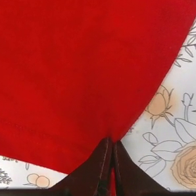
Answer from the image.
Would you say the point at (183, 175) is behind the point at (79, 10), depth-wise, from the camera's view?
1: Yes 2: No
1
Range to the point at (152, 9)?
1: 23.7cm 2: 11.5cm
2
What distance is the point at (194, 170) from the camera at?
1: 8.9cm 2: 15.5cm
2
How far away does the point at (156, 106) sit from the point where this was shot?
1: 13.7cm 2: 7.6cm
1
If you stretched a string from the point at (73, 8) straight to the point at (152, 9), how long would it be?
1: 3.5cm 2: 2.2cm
1
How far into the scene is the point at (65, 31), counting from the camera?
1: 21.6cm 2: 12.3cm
2
